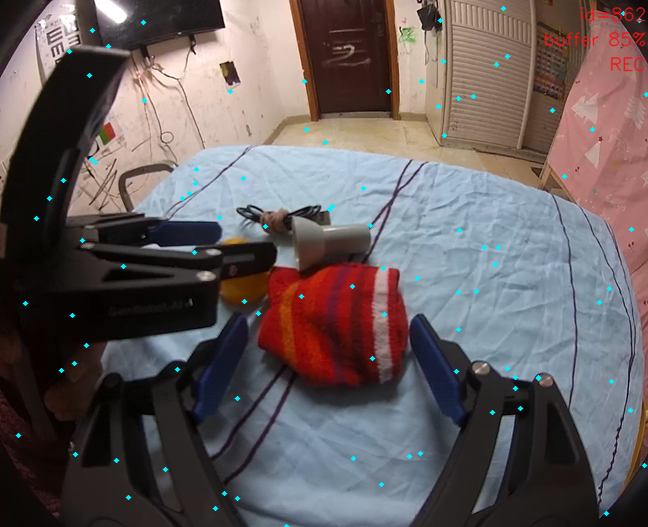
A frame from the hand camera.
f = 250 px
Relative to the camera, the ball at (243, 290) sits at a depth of 144 mm.
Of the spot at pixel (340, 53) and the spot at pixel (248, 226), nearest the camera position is the spot at pixel (248, 226).
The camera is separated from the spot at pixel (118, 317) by 57 mm.
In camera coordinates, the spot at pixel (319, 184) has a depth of 219 mm.
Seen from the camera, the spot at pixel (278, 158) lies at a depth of 264 mm.
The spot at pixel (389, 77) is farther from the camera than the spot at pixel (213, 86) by 711 mm.
